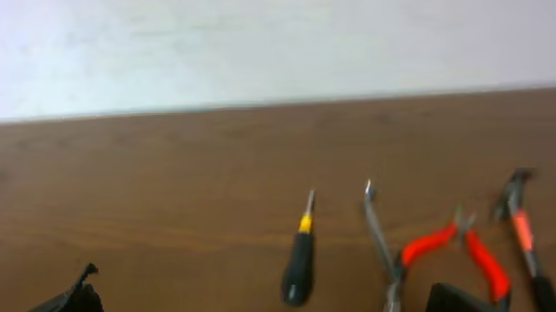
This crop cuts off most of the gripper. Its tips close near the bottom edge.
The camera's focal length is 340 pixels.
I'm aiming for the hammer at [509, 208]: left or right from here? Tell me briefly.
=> right
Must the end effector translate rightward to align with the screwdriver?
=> Yes
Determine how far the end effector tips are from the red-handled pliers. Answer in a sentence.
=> That's about 28.6 cm.
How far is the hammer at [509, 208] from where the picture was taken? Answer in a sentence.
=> I'd estimate 30.8 cm.
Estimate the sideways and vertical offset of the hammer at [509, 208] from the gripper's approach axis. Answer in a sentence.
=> Move the gripper 22.6 cm right and 7.5 cm down.
